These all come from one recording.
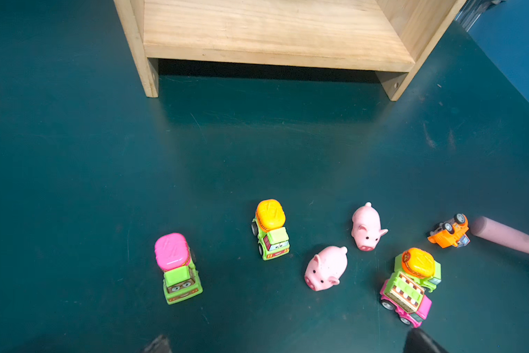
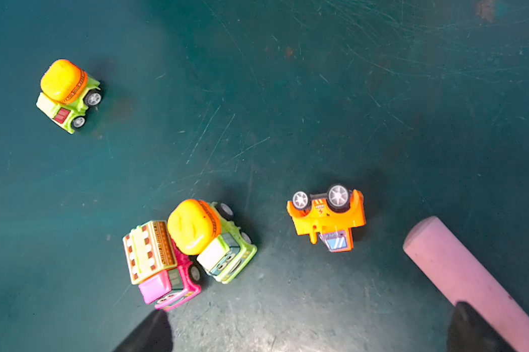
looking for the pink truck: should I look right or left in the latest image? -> Left
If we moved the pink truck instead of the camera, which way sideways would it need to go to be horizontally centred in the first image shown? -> Left
